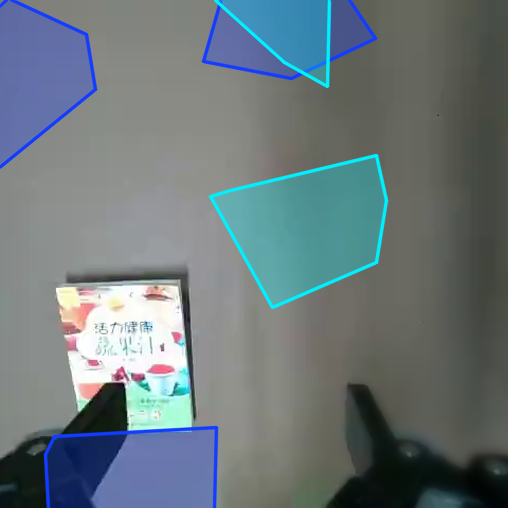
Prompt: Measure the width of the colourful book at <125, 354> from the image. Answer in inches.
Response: approx. 7.0 inches

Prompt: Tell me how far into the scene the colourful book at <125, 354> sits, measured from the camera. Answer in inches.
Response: approx. 23.4 inches

